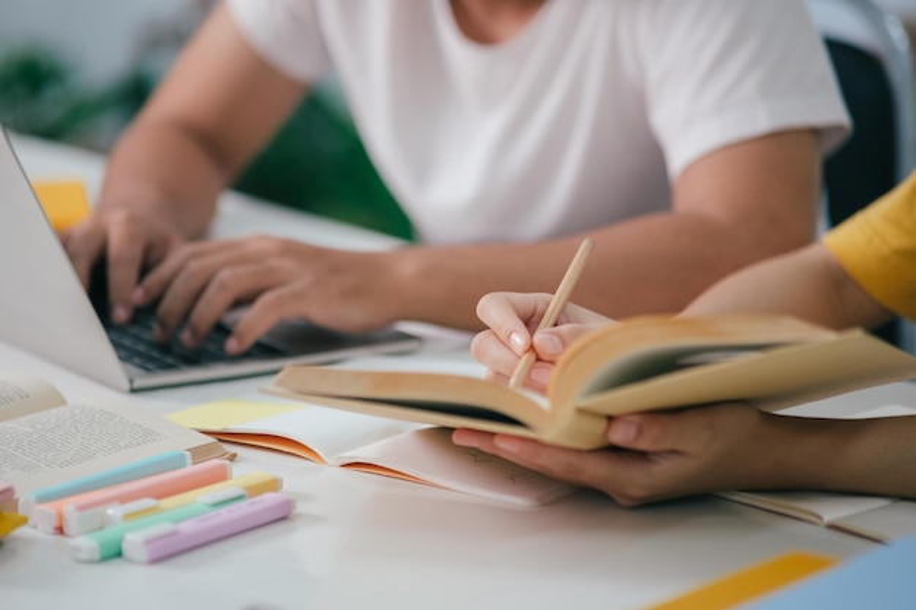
The distance between the lens and the highlighter pen at (123, 493) is 117 cm.
The distance between the lens and the pastel green highlighter at (117, 533) is 113 cm.
The distance between the lens and the open book at (372, 446) is 126 cm.
The distance between the lens and the purple highlighter marker at (205, 528) is 114 cm.
The distance between the lens and the spot at pixel (138, 424) is 130 cm.
